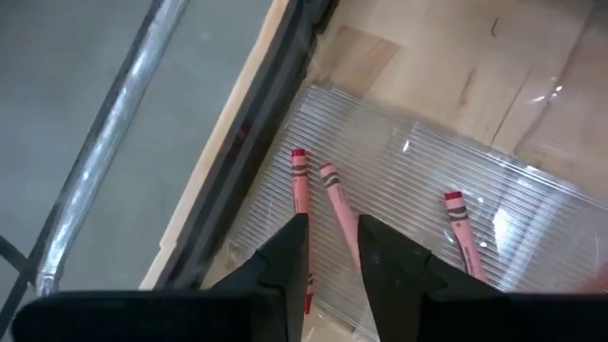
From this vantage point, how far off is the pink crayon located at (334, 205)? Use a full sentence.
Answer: In this image, the depth of the pink crayon located at (334, 205) is roughly 0.182 m.
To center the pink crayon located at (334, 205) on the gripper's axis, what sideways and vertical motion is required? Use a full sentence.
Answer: To line the gripper up with the pink crayon located at (334, 205) in its own frame, it should move 0.006 m right and 0.024 m down.
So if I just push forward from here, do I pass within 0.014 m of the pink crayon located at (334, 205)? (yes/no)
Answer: No
